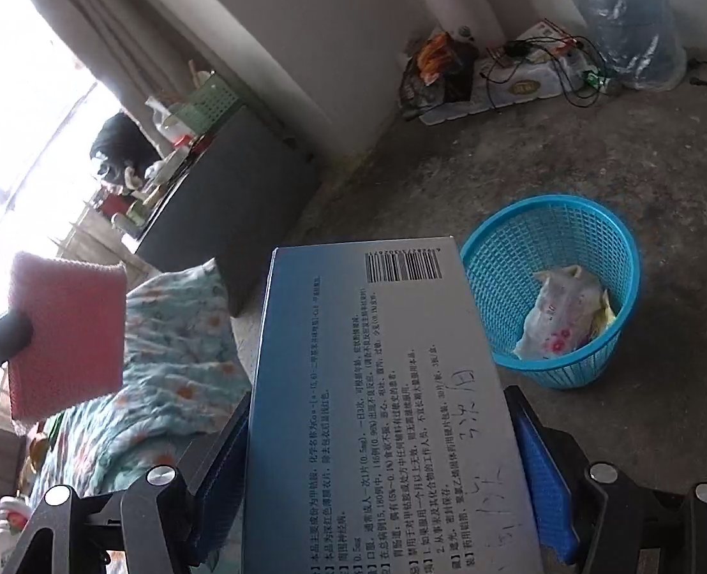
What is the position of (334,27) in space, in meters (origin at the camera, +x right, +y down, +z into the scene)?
(-0.073, -0.829, 1.057)

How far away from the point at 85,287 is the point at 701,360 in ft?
2.31

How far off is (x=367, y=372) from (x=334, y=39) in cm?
126.4

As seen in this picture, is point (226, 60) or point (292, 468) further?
point (226, 60)

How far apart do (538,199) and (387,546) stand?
0.51 metres

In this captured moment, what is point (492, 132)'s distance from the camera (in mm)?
950

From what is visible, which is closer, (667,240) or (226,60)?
(667,240)

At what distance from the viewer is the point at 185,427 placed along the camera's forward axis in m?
0.33

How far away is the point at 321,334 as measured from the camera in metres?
0.11

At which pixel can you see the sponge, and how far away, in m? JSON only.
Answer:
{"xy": [64, 328], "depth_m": 0.158}

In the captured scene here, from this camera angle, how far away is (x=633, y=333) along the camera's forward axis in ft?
1.64

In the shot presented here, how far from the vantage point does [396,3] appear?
114.9cm

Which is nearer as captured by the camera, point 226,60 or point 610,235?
point 610,235

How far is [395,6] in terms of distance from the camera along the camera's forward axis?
1150 mm

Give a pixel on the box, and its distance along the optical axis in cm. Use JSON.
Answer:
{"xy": [378, 439], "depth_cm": 8.9}

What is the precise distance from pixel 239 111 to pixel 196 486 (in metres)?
1.22

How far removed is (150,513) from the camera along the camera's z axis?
59 mm

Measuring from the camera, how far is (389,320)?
113mm

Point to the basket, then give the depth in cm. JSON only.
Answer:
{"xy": [607, 261], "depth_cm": 46.5}

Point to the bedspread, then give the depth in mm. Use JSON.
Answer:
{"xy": [173, 362], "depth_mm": 448}

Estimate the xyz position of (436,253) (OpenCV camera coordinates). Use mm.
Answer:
(29, -12, 133)
